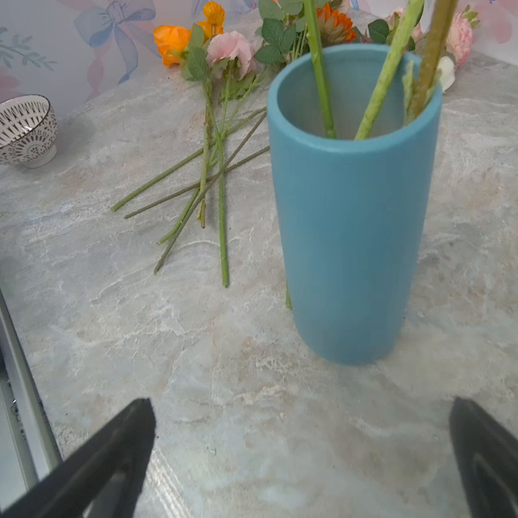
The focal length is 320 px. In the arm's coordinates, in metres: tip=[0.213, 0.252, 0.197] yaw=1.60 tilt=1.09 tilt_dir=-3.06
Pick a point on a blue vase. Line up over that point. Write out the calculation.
Blue vase: pixel (352, 188)
Where the gripper would land: (321, 454)
Offset right in the image ≈ 0.022 m
Offset up in the image ≈ 0.070 m
Image right, in the arm's axes = (cos(yaw), sin(yaw)) = (cos(1.60), sin(1.60)) = (-0.029, 1.000)
Image up, in the arm's axes = (-sin(yaw), cos(yaw)) = (-1.000, -0.029)
Move = offset right × image right + offset up × image up = 0.022 × (-0.029, 1.000) + 0.070 × (-1.000, -0.029) = (-0.071, 0.020) m
New position = tip + move = (0.213, 0.252) + (-0.071, 0.020) = (0.142, 0.272) m
Length of the move = √((-0.071)² + 0.020²) = 0.074 m
Lined up already (within 0.02 m)? 0.074 ≥ 0.02, so no
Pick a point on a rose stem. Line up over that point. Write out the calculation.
Rose stem: pixel (390, 61)
Where the gripper would land: (321, 454)
Offset right in the image ≈ 0.044 m
Offset up in the image ≈ 0.122 m
Image right, in the arm's axes = (cos(yaw), sin(yaw)) = (cos(1.60), sin(1.60)) = (-0.029, 1.000)
Image up, in the arm's axes = (-sin(yaw), cos(yaw)) = (-1.000, -0.029)
Move = offset right × image right + offset up × image up = 0.044 × (-0.029, 1.000) + 0.122 × (-1.000, -0.029) = (-0.123, 0.040) m
New position = tip + move = (0.213, 0.252) + (-0.123, 0.040) = (0.090, 0.292) m
Length of the move = √((-0.123)² + 0.040²) = 0.129 m
Lined up already (within 0.02 m)? 0.129 ≥ 0.02, so no
